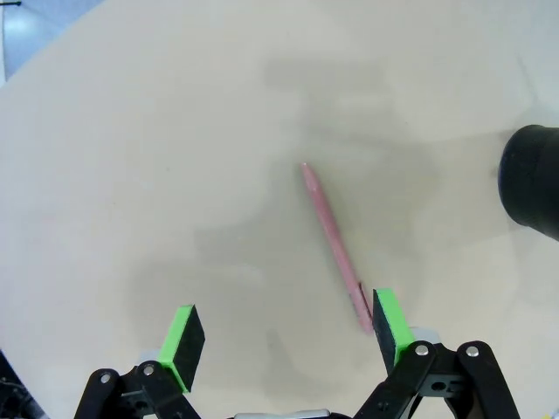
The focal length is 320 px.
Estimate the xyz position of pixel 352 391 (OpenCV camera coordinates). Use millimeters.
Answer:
(67, 163, 256)

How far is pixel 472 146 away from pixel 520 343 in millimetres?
205

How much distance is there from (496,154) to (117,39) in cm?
30.5

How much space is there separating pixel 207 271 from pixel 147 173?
8.9cm

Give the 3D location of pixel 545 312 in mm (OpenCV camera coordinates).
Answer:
(259, 95, 220)

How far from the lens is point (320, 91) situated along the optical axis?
0.654 feet

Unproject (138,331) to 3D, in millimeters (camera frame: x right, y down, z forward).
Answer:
(-132, 108, 263)

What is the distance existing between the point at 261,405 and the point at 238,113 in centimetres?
26.3

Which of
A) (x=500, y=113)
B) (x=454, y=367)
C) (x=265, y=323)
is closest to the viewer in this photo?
(x=454, y=367)

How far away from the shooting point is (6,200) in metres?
0.249

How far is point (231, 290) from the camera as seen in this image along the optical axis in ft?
0.791

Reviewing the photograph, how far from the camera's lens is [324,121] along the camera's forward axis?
8.03 inches

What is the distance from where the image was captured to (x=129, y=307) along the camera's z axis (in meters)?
0.257

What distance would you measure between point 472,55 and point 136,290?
32.7 centimetres

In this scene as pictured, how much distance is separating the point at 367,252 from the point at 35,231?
12.23 inches

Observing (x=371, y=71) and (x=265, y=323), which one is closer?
(x=371, y=71)

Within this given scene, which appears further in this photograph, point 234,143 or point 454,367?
point 234,143

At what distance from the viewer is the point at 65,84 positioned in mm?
214

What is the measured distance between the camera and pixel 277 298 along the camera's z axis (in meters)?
0.239

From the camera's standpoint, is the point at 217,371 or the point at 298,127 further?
the point at 217,371

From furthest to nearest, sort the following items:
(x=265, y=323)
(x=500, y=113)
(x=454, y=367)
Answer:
1. (x=265, y=323)
2. (x=500, y=113)
3. (x=454, y=367)

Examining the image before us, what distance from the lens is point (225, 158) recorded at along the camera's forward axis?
21.7 centimetres

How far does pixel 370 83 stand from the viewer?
0.194m
